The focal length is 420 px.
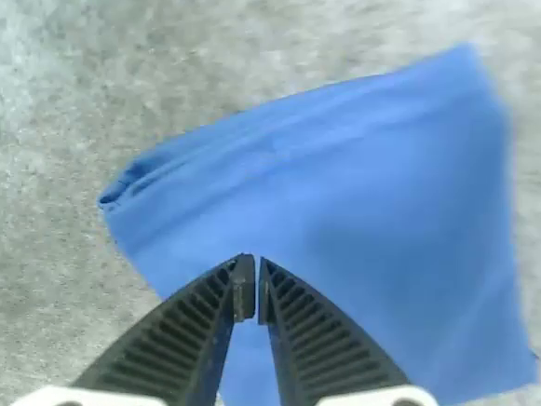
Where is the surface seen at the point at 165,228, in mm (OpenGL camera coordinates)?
(-46, -11, -184)

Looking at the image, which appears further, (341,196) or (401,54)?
(341,196)

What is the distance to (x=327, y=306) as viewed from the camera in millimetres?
106

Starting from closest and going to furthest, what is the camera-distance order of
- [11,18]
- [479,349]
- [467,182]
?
[11,18], [467,182], [479,349]

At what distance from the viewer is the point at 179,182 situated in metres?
0.177

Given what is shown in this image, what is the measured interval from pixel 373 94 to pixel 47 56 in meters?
0.127

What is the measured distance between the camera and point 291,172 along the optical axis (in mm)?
182

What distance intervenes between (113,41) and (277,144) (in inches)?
2.92

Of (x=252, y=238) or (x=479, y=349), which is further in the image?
(x=479, y=349)

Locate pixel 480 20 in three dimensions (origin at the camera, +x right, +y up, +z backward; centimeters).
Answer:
(8.2, 7.1, -16.1)

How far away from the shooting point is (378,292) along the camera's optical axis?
8.03 inches

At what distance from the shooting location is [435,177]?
184 millimetres

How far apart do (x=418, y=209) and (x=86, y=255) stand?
15.3 cm

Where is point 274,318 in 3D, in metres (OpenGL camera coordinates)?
(0.001, -0.030, -0.109)

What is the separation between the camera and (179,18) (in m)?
0.159

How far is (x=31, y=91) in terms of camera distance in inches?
6.59

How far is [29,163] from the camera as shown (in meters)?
0.178

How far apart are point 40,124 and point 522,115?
20.0 centimetres

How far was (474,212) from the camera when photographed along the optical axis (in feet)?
0.626

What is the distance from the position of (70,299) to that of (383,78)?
0.567ft

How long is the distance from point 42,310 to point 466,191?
0.671ft

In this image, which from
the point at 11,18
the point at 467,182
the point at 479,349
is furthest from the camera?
the point at 479,349
